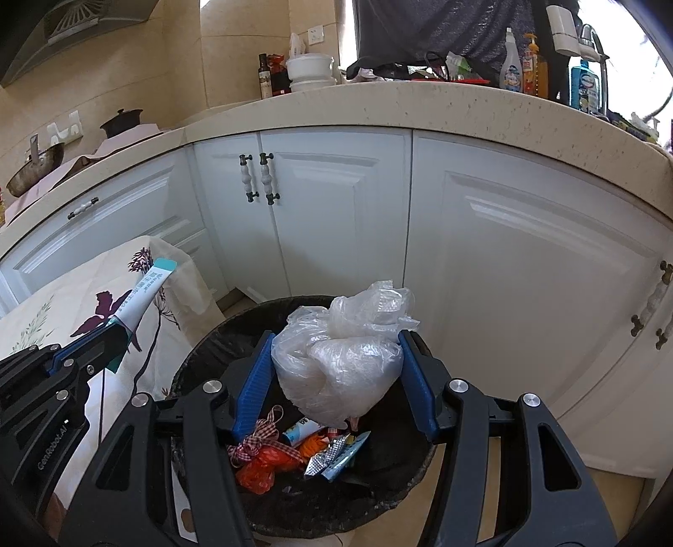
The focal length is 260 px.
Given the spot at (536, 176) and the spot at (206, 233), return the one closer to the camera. the spot at (536, 176)
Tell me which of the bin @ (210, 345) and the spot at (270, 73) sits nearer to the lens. the bin @ (210, 345)
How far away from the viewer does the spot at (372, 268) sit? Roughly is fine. approximately 484 mm
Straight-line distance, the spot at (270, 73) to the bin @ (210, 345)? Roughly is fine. approximately 977 mm
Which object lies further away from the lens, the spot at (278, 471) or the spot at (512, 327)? the spot at (512, 327)
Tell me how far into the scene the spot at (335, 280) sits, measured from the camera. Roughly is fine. approximately 578 mm
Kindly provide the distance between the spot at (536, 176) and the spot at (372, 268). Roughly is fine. approximately 329 mm
